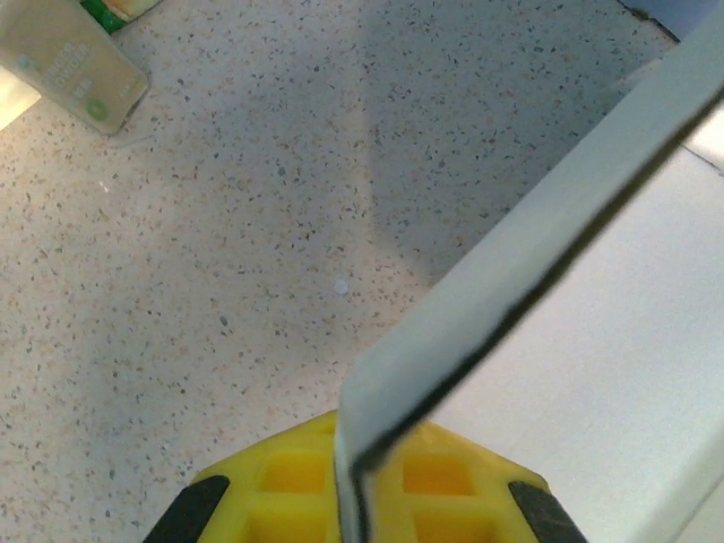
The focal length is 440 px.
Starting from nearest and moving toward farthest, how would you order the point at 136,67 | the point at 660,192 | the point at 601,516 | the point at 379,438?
the point at 379,438 → the point at 601,516 → the point at 660,192 → the point at 136,67

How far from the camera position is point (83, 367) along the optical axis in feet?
0.762

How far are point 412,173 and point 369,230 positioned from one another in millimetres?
38

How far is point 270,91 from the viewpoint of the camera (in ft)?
0.813

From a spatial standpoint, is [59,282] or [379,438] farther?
[59,282]

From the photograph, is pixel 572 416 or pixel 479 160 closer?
pixel 572 416

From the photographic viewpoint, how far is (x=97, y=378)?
0.757 feet

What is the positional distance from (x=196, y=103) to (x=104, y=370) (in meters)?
0.155

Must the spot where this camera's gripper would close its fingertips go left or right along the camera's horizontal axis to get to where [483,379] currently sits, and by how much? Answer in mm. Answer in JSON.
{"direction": "right", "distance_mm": 55}

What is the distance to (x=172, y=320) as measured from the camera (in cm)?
23.2

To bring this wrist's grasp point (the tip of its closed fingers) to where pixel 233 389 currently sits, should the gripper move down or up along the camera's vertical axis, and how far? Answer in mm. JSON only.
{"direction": "down", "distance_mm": 26}

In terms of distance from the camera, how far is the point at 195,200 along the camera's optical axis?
241 millimetres

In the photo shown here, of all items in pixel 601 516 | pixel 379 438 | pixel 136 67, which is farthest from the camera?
pixel 136 67

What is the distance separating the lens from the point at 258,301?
0.229m

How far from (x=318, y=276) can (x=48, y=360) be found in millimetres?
154

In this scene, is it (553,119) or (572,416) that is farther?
(553,119)

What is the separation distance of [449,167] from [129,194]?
0.583ft

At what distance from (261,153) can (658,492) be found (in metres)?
0.252

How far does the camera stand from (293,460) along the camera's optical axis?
0.070 metres

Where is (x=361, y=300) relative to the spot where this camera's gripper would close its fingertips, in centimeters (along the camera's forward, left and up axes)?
(13.1, 0.2, 1.9)

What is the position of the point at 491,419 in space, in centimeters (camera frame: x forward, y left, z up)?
(20.2, -6.0, -6.8)

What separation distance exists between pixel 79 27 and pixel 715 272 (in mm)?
317

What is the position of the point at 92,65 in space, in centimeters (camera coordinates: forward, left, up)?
(21.2, 13.1, 10.0)

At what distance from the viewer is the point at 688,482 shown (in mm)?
191

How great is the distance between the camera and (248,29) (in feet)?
0.837

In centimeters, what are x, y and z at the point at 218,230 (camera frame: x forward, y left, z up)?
(23.7, 7.7, 2.2)

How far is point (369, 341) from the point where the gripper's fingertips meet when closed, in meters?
0.128
